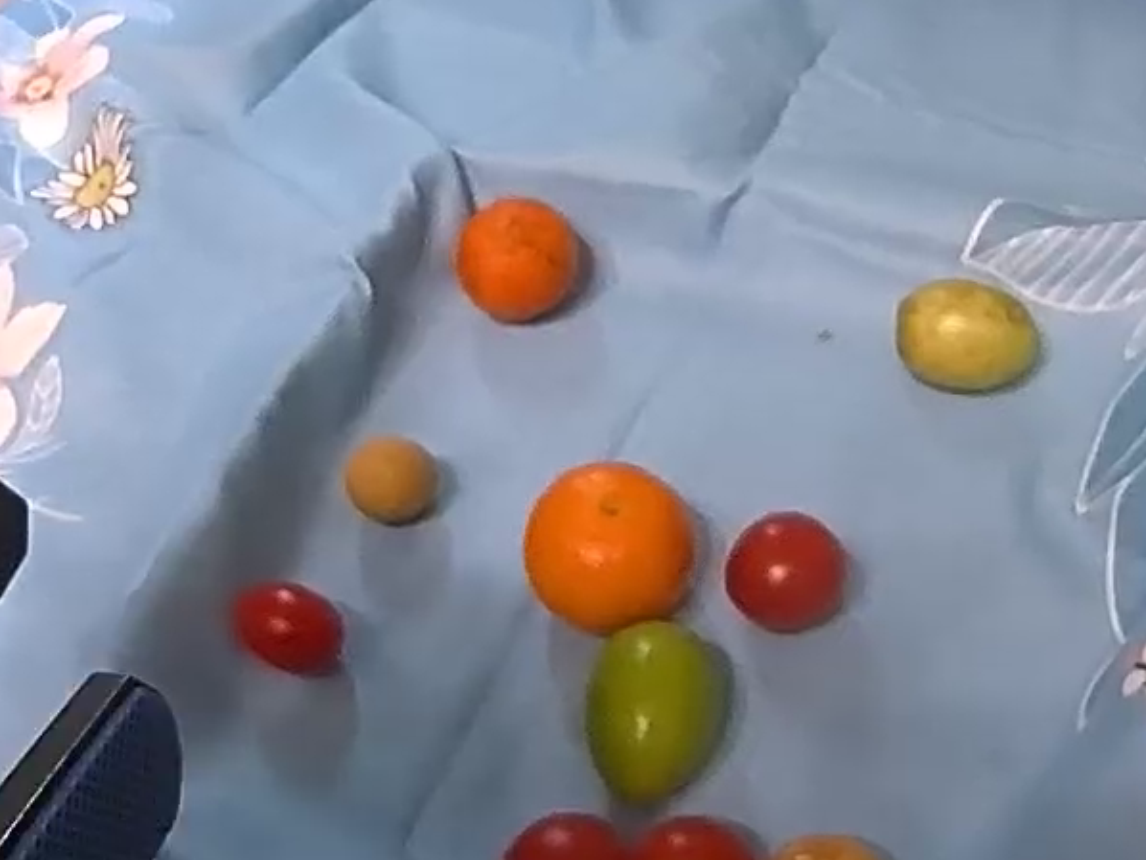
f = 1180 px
I'd like to know the width of the green oval tomato at pixel (662, 690). No need to be exact. Answer: 34 millimetres
Camera-to-green oval tomato at pixel (662, 690) range? No need to be exact. Answer: 275 millimetres
